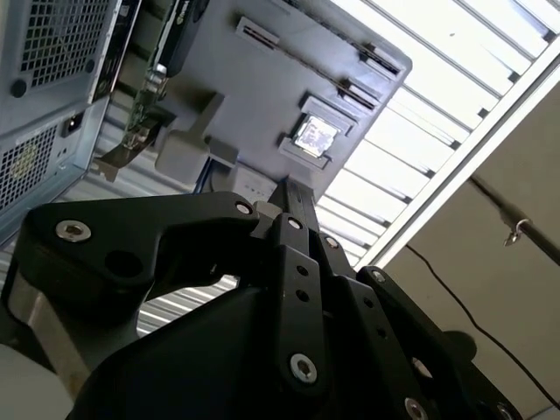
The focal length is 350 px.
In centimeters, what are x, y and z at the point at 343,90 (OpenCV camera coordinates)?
(6.0, -11.2, 32.4)

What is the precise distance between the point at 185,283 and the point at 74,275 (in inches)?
1.48

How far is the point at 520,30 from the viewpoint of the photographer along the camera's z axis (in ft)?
1.03

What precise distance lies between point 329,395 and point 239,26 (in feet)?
0.95

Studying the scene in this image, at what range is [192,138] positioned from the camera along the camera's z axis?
228mm

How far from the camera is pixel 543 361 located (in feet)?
6.18

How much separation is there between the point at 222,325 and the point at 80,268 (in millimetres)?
30

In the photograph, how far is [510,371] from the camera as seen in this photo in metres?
1.93

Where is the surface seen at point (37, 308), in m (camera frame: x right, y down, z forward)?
(-0.049, 0.020, 0.069)

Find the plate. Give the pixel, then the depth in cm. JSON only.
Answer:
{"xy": [262, 96], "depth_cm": 33.6}

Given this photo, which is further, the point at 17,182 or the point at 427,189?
the point at 427,189

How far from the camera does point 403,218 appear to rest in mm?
419

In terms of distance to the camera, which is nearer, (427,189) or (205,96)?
(205,96)

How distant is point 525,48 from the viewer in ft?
1.05

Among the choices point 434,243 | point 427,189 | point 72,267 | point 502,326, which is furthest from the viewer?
point 502,326

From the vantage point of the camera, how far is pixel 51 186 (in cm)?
32.9

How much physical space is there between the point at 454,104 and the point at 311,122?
149mm

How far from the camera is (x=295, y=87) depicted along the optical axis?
0.33 meters
